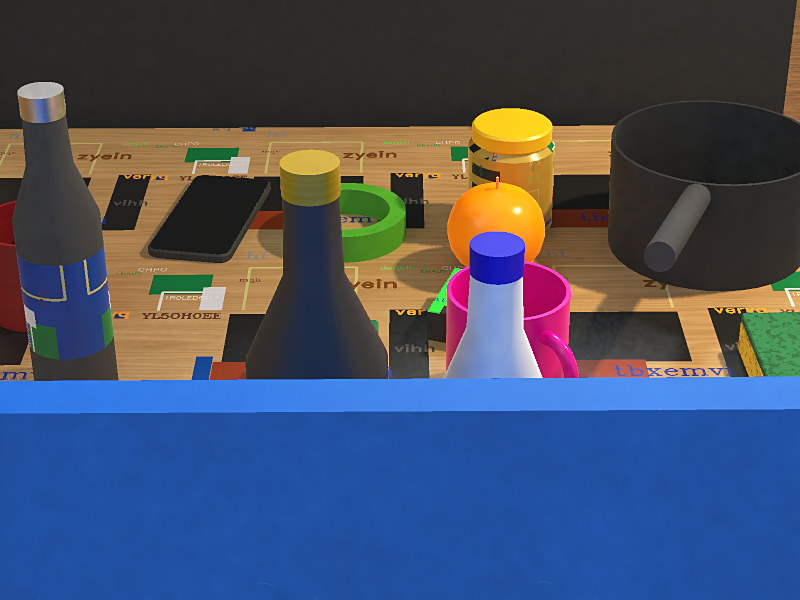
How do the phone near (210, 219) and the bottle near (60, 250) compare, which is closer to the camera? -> the bottle
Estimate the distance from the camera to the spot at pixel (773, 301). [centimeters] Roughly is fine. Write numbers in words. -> one hundred twenty-eight centimetres
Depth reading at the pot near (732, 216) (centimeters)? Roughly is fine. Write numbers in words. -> one hundred twenty-six centimetres
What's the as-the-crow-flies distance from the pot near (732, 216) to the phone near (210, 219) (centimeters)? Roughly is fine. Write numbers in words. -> forty-four centimetres
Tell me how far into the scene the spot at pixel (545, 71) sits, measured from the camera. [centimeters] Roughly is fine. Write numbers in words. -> one hundred fifty-eight centimetres
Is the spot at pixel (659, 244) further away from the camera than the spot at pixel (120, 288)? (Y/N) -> N
